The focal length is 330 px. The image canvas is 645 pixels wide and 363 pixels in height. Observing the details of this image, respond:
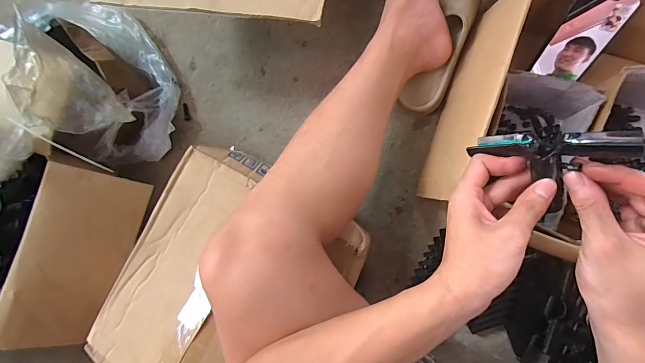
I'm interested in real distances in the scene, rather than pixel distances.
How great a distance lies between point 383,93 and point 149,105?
38.2 centimetres

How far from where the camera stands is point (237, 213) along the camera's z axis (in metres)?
0.36

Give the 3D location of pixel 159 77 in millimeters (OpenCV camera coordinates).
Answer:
(-273, -177, 569)

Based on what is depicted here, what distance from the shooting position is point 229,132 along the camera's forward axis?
57.4 cm

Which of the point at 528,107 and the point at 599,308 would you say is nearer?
the point at 599,308

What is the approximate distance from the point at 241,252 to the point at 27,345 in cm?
41.3

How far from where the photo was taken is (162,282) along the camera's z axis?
18.09 inches

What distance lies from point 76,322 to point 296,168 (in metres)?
0.44

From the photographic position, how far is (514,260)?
0.25 m

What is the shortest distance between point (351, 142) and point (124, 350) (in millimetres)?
411

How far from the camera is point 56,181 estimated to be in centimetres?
47.2

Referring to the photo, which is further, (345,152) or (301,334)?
(345,152)

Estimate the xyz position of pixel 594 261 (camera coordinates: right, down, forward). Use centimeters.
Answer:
(21.0, 6.2, 24.5)

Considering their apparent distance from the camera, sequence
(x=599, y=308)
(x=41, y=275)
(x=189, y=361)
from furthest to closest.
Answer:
(x=41, y=275) → (x=189, y=361) → (x=599, y=308)

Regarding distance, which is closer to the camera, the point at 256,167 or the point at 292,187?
the point at 292,187

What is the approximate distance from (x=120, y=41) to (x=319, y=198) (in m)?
0.47

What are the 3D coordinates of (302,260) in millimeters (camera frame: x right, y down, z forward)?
(-19, 78, 328)

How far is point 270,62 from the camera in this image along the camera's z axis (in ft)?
1.88

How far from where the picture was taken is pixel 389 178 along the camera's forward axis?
0.54m

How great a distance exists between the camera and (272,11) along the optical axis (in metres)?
0.41

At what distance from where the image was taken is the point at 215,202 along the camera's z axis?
0.44 metres

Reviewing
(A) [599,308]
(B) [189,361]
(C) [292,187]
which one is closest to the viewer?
(A) [599,308]

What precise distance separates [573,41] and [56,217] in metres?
0.76
